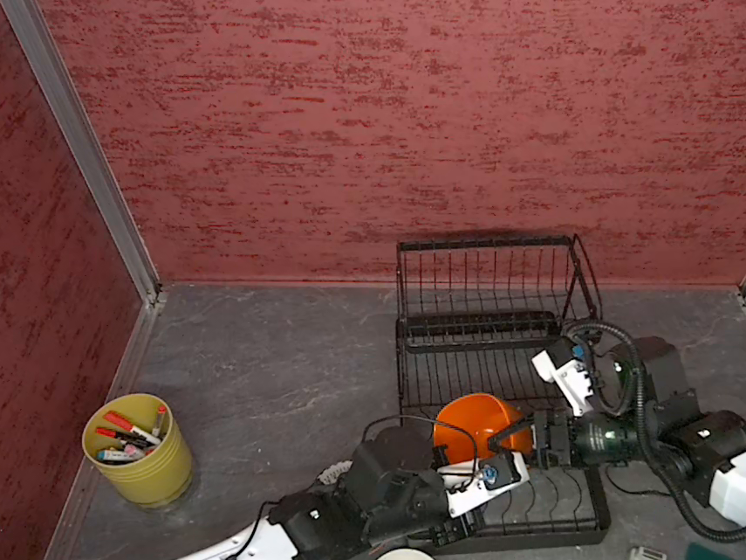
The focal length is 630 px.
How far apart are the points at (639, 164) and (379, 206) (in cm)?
44.8
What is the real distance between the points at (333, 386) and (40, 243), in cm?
48.9
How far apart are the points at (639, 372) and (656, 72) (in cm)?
55.5
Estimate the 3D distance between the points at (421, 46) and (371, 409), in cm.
56.1
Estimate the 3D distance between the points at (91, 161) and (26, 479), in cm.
50.6
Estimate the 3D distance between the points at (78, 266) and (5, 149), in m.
0.232
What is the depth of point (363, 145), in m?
1.023
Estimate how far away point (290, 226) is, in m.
1.162
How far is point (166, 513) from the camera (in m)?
0.929
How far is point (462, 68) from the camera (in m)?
0.920
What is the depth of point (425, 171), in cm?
106.5
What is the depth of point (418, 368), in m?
1.083
